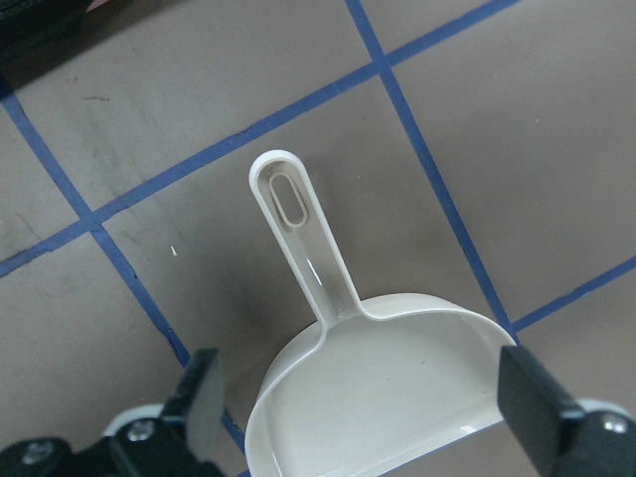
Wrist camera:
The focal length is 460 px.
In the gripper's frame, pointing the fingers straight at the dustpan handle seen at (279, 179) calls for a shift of 5.0 cm left and 4.2 cm up.
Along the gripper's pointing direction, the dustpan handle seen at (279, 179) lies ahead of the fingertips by 19.8 cm.
